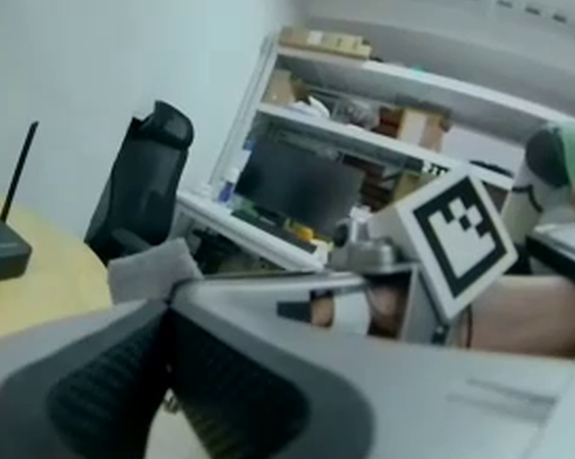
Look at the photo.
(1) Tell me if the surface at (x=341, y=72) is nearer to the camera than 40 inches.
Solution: No.
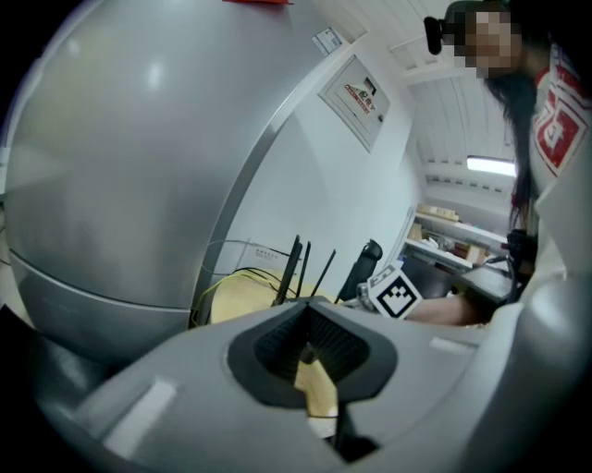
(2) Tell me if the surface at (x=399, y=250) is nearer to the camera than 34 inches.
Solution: No.
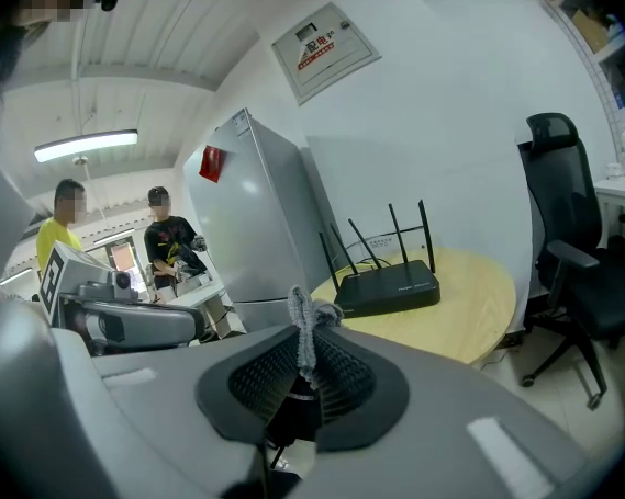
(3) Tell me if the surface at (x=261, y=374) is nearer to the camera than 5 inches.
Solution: Yes.
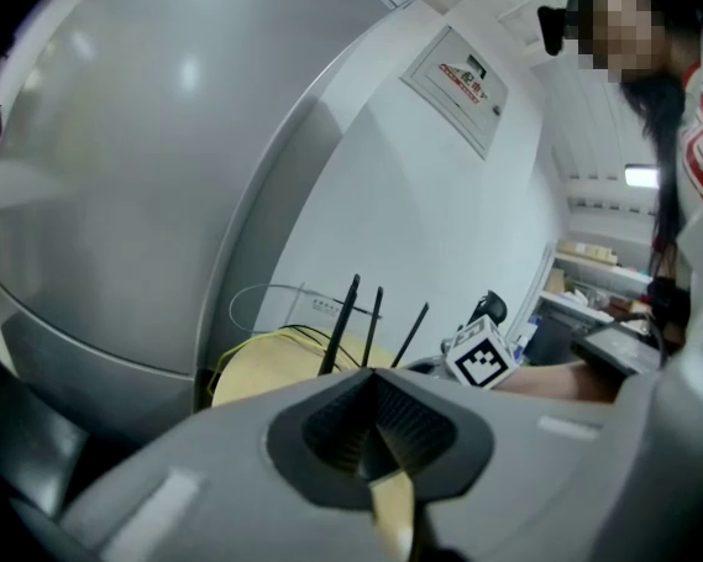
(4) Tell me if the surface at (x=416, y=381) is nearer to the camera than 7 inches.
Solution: Yes.
